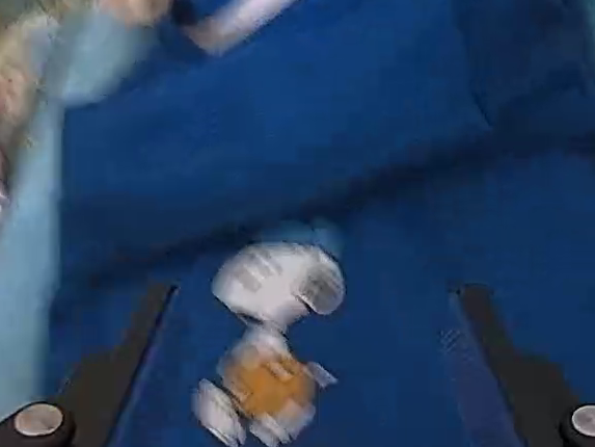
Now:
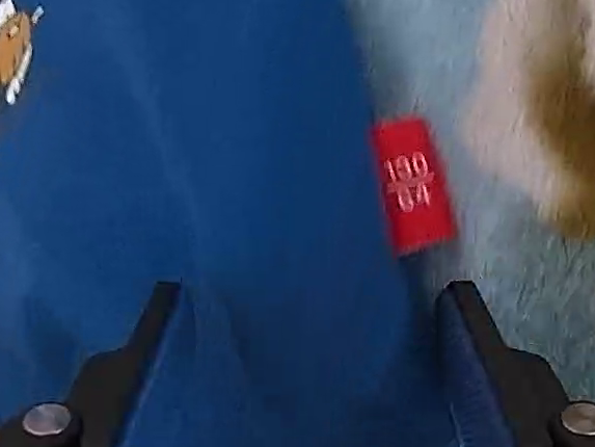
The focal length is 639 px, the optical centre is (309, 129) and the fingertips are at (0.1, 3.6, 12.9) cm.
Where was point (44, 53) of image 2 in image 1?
[324, 420]
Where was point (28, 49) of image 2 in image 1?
[307, 407]
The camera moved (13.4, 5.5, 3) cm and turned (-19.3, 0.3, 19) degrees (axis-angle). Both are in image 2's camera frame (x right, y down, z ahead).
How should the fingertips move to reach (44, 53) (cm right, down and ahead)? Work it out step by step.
Match in image 1: (324, 420)
Lens distortion: too large to triangulate
Depth by eye ≈ 22.4 cm
Right of the camera ≈ -10.0 cm
Down from the camera ≈ -2.8 cm
Offset = (right, down, depth) - fingertips = (-10.0, -2.8, 22.4) - (0.1, 3.6, 12.9) = (-10.1, -6.4, 9.5) cm
Would closing now pinch that exact spot? no
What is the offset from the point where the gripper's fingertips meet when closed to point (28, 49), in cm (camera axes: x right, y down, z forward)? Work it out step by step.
Match in image 1: (307, 407)
Lens distortion: too large to triangulate
Depth by eye ≈ 23.4 cm
Right of the camera ≈ -11.1 cm
Down from the camera ≈ -3.2 cm
Offset = (right, down, depth) - fingertips = (-11.1, -3.2, 23.4) - (0.1, 3.6, 12.9) = (-11.2, -6.8, 10.5) cm
Would closing now pinch that exact spot? no
